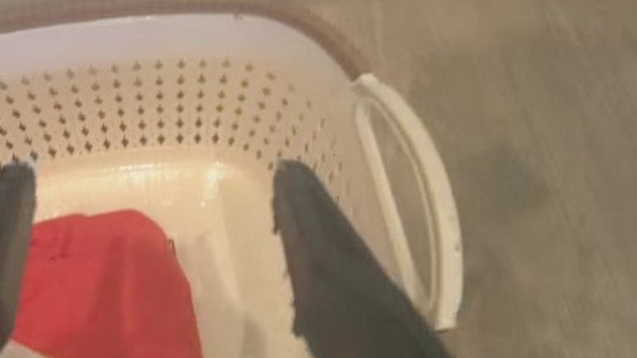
What distance is the point at 604,97 from the camera at in centimeters? Roughly is fine. Answer in JSON. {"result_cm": 53}
depth check: the point at 222,53 vs the point at 516,68, which is farther
Answer in JSON. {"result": "point at 516,68"}
Estimate the real-world distance between the point at 222,53 and the point at 614,273. (Unit: centimeters) Roughly is fine. Answer in JSON. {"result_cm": 32}
Give me the range from the camera to the point at 92,98. (Unit: centimeters) Roughly is fine. Answer in JSON. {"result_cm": 35}
From this vantage point, how far off is the point at 497,266 in centimeters? Roughly is fine. Answer in JSON. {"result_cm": 46}
